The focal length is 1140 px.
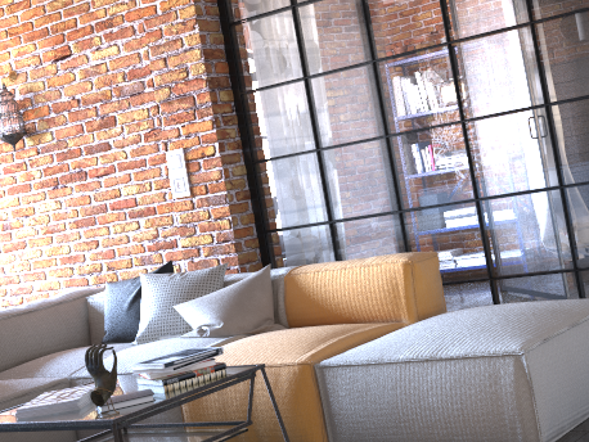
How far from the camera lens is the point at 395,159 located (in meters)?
5.57

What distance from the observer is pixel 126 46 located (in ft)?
20.5

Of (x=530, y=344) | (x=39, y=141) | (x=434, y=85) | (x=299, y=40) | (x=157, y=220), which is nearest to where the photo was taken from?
(x=530, y=344)

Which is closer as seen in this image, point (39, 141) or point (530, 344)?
point (530, 344)

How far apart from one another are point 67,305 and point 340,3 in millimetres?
2150

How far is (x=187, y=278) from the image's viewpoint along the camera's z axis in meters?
5.58

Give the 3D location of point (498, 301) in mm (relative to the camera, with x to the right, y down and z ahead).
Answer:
(953, 374, 5333)

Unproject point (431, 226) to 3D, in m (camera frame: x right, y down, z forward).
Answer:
(0.66, 0.03, 5.50)

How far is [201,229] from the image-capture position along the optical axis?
6.09m

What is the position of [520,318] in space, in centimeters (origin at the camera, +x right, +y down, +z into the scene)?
(84, 36, 427)

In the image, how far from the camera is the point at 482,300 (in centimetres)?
538

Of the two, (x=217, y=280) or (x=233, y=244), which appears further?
(x=233, y=244)

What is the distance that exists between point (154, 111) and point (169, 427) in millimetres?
2307

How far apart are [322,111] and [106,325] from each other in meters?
1.54

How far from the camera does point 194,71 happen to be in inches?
236

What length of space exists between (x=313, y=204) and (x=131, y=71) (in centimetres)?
129

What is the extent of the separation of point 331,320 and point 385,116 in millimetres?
1072

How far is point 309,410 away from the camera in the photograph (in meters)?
4.37

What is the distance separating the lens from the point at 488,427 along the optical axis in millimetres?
3934

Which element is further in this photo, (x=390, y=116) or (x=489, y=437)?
(x=390, y=116)

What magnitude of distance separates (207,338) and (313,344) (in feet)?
2.43

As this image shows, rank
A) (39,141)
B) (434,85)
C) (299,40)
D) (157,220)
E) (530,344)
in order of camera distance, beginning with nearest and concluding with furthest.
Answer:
(530,344)
(434,85)
(299,40)
(157,220)
(39,141)

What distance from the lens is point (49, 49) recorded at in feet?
21.7
